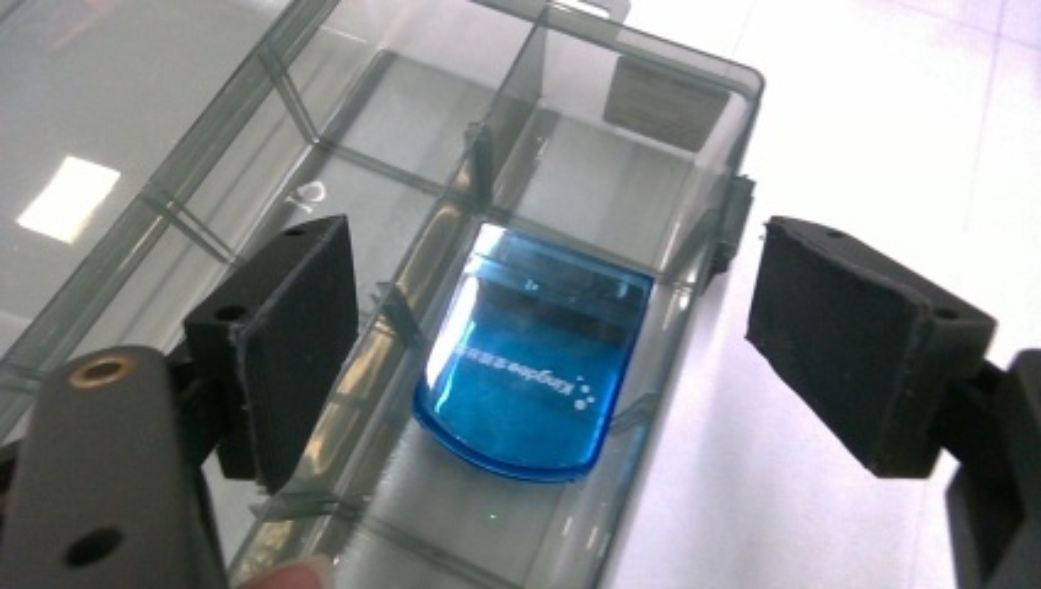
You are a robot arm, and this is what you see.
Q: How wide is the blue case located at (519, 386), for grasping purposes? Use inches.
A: 2.0
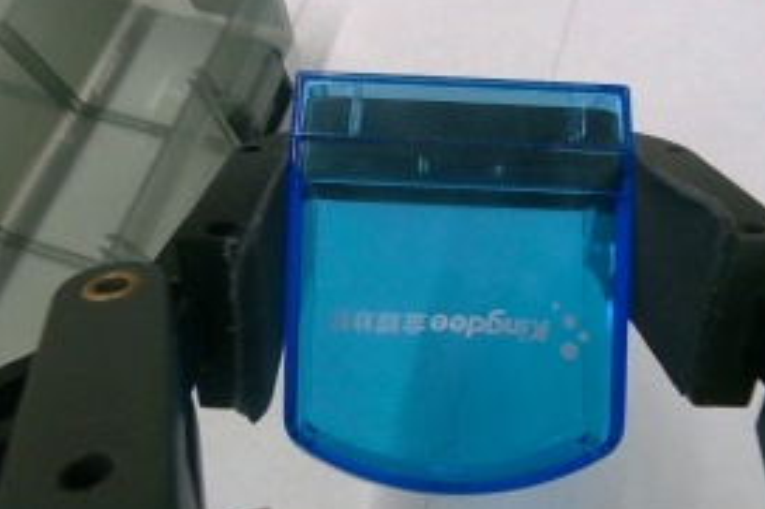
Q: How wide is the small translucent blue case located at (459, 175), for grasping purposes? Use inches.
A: 2.1
